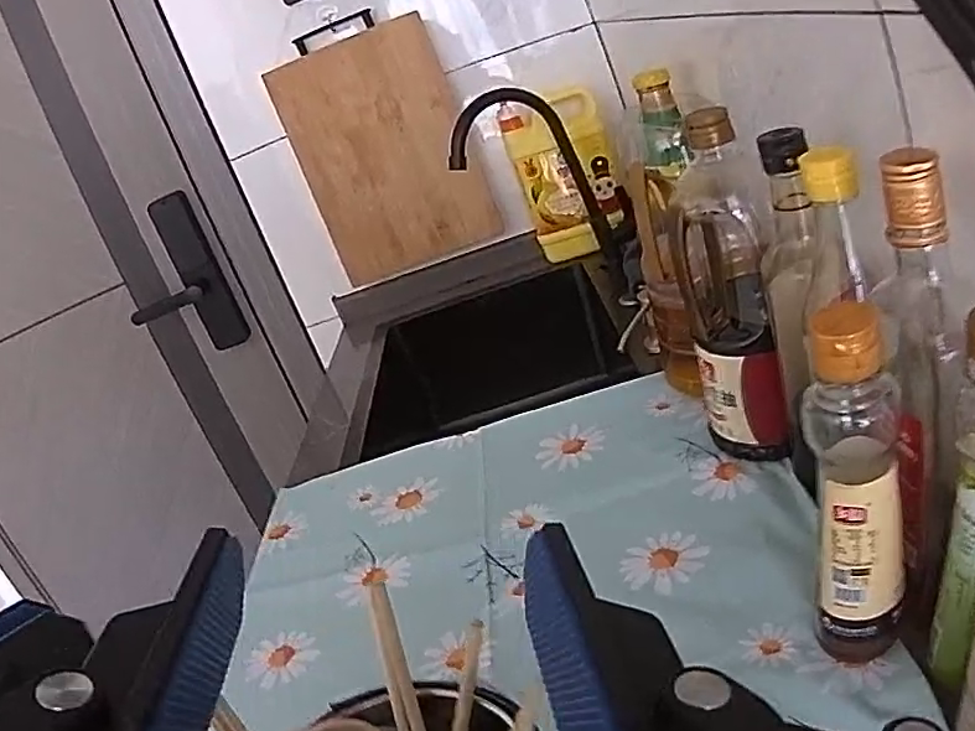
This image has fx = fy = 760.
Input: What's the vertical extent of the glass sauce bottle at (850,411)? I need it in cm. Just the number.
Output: 19.9
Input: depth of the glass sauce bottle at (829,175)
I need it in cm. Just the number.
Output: 32.8
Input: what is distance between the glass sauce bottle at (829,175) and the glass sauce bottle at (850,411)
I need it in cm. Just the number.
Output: 12.4
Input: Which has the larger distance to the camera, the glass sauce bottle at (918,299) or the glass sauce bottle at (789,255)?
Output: glass sauce bottle at (789,255)
